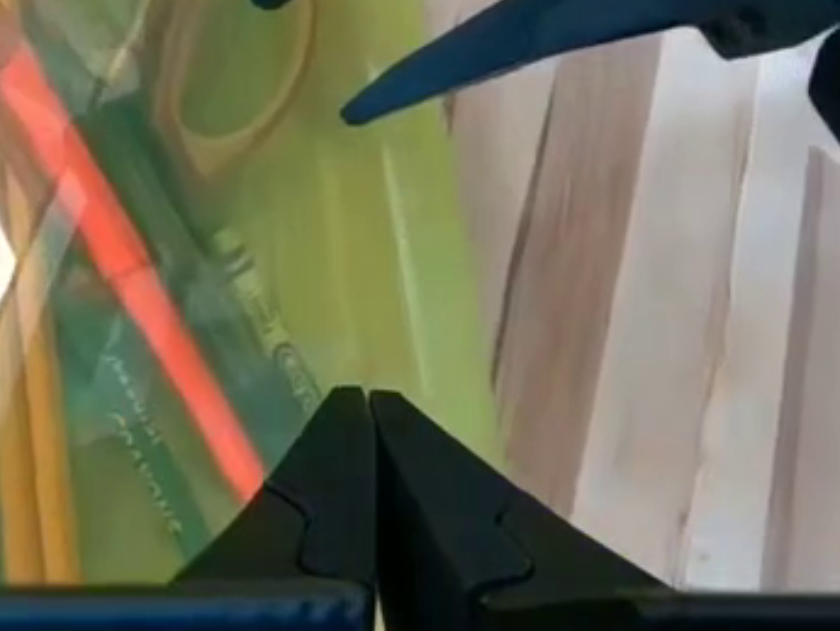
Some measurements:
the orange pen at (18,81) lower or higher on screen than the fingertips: Higher.
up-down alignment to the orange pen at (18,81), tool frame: Up 4cm.
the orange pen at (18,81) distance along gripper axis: 9cm.
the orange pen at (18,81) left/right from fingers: Left 8cm.
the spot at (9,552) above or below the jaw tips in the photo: Below.
